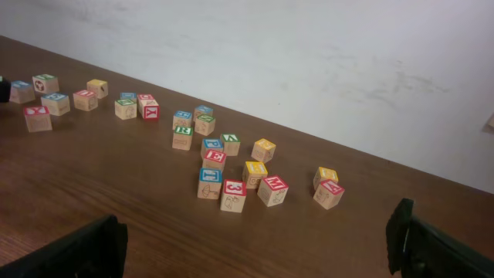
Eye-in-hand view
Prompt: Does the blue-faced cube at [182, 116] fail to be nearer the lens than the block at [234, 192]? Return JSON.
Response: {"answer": "yes"}

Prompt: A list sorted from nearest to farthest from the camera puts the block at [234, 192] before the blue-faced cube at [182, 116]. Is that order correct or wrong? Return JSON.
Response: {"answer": "correct"}

